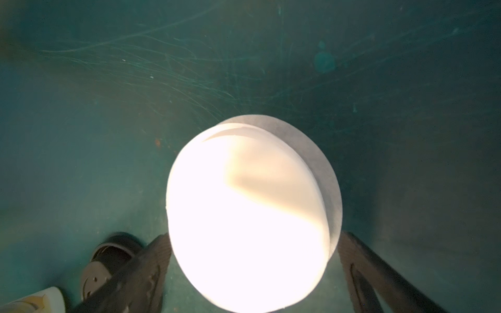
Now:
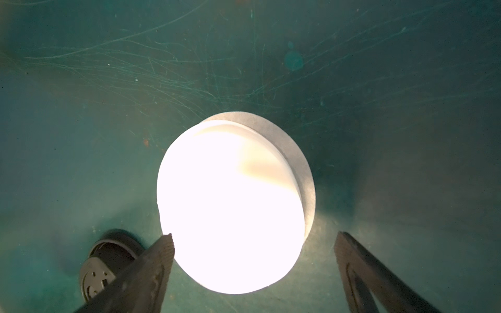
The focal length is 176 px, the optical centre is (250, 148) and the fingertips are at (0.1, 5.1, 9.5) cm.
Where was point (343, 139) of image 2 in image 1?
[377, 151]
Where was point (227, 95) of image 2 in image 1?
[248, 97]
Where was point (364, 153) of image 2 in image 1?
[401, 167]
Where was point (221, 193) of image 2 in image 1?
[236, 203]
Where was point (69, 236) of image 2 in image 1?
[70, 236]
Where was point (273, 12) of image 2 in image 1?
[304, 9]
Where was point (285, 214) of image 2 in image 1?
[307, 231]
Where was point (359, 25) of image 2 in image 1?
[402, 25]
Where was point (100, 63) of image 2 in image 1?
[115, 59]
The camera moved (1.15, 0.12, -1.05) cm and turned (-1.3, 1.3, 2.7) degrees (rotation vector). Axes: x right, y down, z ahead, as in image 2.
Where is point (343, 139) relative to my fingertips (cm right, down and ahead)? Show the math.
Match in image 1: (377, 151)
Lens distortion: small
With the camera's turn undone = (377, 151) rotated by (1.3, -1.3, -2.7) degrees = (371, 141)
Disparity in x = 371 - 343 = 28 px
Pixels from centre = 371 - 250 = 121 px
Depth = (focal length × move right - pixels from centre × move ahead) / disparity = (176 × 1.15 - 121 × (-1.05)) / 28 = (202.4 - (-127.05)) / 28 = 329.45 / 28 = 11.8 cm
Right of the camera = (x - centre x) × depth / focal length = (343 - 250) × 11.8 / 176 = 6.2 cm
Down from the camera = (y - centre y) × depth / focal length = (139 - 148) × 11.8 / 176 = -0.6 cm
Offset = (right, down, depth) - fingertips = (6.2, -0.6, 11.8) - (0.1, 5.1, 9.5) = (6.1, -5.7, 2.3) cm
Between the fingers? no
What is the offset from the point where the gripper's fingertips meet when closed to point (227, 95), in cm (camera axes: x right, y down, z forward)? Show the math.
Match in image 1: (248, 97)
Lens distortion: small
With the camera's turn undone = (248, 97) rotated by (1.3, -1.3, -2.7) degrees = (241, 93)
Disparity in x = 241 - 227 = 14 px
Pixels from centre = 241 - 250 = -9 px
Depth = (focal length × move right - pixels from centre × move ahead) / disparity = (176 × 1.15 - (-9) × (-1.05)) / 14 = (202.4 - 9.45) / 14 = 192.95 / 14 = 13.8 cm
Right of the camera ≈ -1.8 cm
Down from the camera ≈ -3.9 cm
Offset = (right, down, depth) - fingertips = (-1.8, -3.9, 13.8) - (0.1, 5.1, 9.5) = (-1.9, -9.0, 4.3) cm
Between the fingers? no
